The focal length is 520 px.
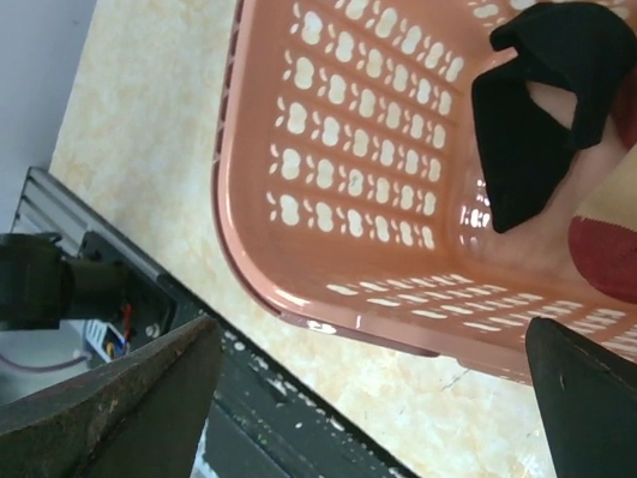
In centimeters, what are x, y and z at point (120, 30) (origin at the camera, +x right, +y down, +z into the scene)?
(-23.9, -25.4, 67.8)

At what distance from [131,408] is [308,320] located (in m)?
0.106

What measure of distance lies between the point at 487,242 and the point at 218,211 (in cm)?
17.6

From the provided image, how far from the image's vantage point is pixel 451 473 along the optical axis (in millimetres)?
332

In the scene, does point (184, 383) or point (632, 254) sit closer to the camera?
point (184, 383)

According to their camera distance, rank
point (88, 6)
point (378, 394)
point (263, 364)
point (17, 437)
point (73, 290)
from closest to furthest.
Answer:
point (17, 437)
point (378, 394)
point (263, 364)
point (73, 290)
point (88, 6)

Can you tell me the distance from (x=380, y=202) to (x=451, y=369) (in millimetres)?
128

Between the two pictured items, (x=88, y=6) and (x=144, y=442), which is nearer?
(x=144, y=442)

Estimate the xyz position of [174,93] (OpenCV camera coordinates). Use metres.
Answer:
(-0.152, -0.157, 0.588)

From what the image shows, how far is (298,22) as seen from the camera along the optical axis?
0.248 meters

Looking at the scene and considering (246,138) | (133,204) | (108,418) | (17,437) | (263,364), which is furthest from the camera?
(133,204)

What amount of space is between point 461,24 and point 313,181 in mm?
138

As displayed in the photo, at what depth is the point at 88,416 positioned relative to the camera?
0.283ft

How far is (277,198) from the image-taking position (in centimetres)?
24.7

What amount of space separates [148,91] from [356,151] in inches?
16.36

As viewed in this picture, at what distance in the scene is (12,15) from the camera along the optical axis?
2.351 ft

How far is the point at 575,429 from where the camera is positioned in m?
0.105

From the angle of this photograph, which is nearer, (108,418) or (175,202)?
(108,418)

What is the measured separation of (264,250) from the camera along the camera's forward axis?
0.230 meters

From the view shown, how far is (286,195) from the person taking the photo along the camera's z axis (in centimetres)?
25.2

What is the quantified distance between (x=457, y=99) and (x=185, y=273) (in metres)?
0.329

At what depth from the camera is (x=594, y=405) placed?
9.6cm

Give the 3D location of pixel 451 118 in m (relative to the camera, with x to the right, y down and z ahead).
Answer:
(0.088, -0.080, 0.336)
